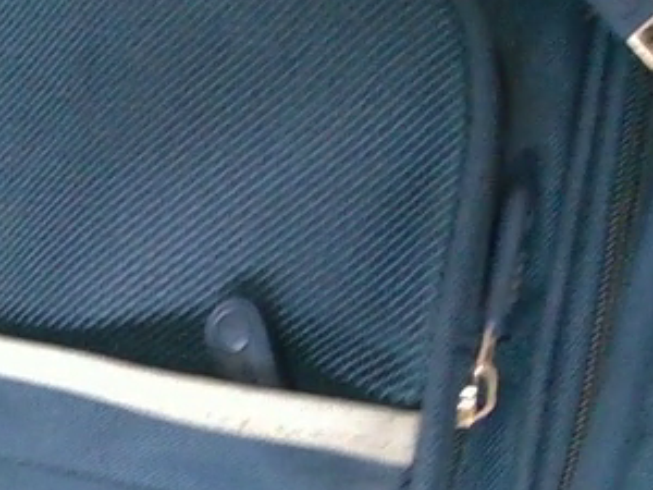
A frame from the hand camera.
Where along the depth axis is the surface at <451, 247>, counting from the camera?
1) 1.5 inches 2) 0.7 inches 3) 6.3 inches 4) 3.0 inches
Answer: 3)
Which is closer: the surface at <429, 390>, the surface at <109, 238>?
1) the surface at <109, 238> 2) the surface at <429, 390>
Answer: 2)
How far off is the surface at <307, 253> from the surface at <451, 247>?
1) 1.2 inches 2) 2.2 inches
Answer: 1)
